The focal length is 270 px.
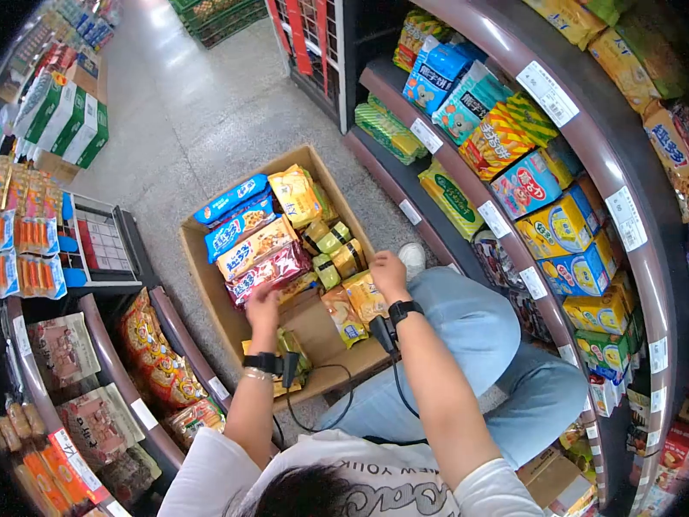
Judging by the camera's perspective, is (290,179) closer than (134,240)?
Yes

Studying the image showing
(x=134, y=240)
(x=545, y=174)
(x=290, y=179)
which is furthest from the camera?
(x=134, y=240)

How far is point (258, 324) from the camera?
0.461 m

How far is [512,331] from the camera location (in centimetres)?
34.1

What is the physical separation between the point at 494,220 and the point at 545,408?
394mm

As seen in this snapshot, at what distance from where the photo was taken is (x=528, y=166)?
337 mm

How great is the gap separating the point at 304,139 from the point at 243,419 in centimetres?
89.5

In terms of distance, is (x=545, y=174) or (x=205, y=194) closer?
(x=545, y=174)

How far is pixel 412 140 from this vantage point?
27.46 inches

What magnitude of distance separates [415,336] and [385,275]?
0.420 feet

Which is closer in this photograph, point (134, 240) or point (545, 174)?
point (545, 174)

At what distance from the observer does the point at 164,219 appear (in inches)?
36.21

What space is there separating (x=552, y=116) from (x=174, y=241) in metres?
1.170

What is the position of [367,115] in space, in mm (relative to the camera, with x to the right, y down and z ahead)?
(65, -421, 700)

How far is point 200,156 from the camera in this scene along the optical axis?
0.918m

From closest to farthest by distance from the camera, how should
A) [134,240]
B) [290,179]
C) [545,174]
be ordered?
[545,174] < [290,179] < [134,240]

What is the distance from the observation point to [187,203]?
907 millimetres

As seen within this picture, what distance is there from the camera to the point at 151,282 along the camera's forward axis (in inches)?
31.54

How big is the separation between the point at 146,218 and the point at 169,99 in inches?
24.99

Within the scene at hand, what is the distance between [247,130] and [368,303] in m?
0.807

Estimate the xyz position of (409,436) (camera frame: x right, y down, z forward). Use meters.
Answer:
(0.104, 0.289, 0.352)

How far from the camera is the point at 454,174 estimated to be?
1.670 feet

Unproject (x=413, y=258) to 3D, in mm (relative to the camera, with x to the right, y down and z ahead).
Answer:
(214, -1, 809)
